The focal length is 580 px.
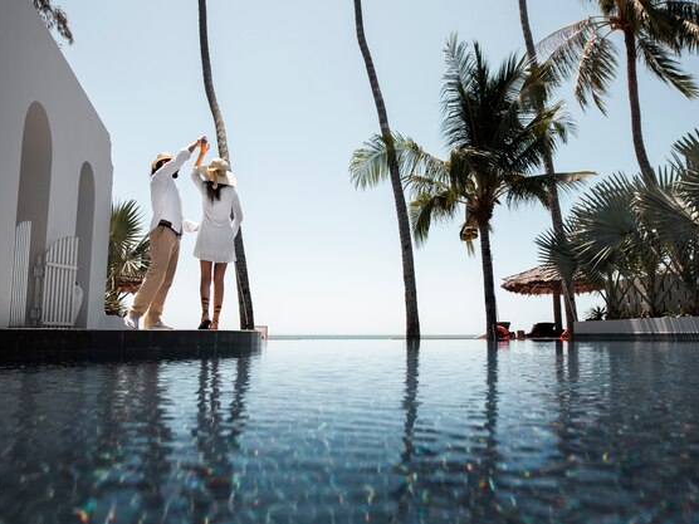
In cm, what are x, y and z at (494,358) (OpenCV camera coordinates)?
(147, 98, 592)

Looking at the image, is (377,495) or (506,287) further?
(506,287)

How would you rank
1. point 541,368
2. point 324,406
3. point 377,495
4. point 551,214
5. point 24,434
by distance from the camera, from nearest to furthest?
point 377,495
point 24,434
point 324,406
point 541,368
point 551,214

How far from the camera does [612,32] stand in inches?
616

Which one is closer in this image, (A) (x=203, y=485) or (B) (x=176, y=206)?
(A) (x=203, y=485)

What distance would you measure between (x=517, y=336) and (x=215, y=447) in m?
20.6

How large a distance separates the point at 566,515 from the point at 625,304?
14.9m

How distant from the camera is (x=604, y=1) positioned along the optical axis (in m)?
16.0

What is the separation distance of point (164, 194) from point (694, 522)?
6.16 metres

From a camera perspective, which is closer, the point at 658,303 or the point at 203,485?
the point at 203,485

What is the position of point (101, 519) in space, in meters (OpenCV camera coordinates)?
(-0.37, 0.38, 0.86)

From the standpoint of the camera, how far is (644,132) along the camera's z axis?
1453 cm

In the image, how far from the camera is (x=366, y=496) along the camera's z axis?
101cm

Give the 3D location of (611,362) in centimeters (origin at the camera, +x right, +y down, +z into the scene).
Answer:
(217, 83, 484)

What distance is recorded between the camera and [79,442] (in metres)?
1.46

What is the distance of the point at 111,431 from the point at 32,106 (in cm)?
618

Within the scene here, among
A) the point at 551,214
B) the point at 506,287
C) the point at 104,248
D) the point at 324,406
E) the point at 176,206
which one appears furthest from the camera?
the point at 506,287

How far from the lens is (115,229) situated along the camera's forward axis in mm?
17015

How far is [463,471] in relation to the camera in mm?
1197

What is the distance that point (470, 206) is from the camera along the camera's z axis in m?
15.1

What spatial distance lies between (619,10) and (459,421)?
16.4m

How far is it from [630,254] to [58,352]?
11.3m

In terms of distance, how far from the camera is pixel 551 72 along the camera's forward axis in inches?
622
